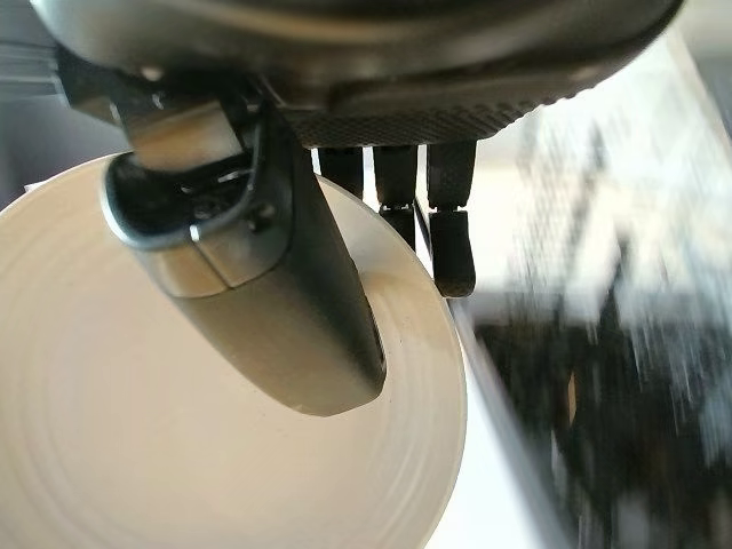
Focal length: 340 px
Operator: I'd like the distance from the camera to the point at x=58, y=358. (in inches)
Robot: About 5 in
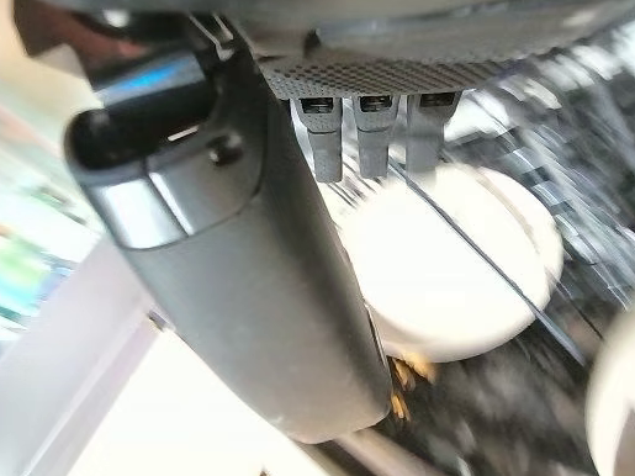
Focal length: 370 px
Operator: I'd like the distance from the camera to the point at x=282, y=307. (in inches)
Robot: About 3 in
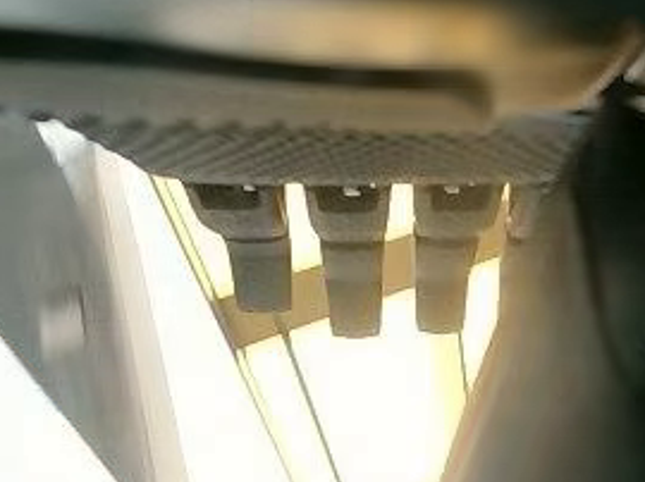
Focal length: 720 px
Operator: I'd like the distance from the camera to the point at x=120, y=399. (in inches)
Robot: About 16 in
